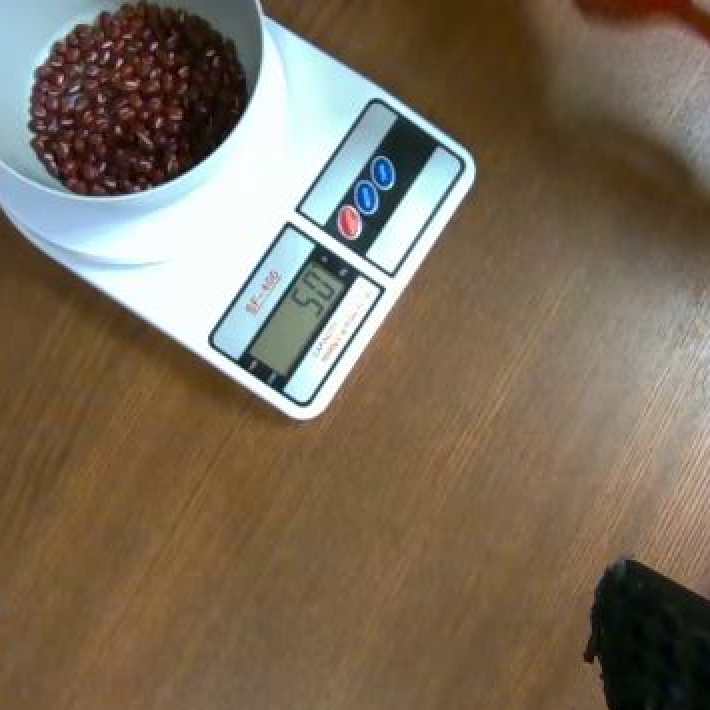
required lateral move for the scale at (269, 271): Left
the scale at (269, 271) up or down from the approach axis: Down
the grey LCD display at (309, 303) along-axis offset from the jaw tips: 211 millimetres
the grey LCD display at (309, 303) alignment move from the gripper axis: 3 millimetres right, 36 millimetres down
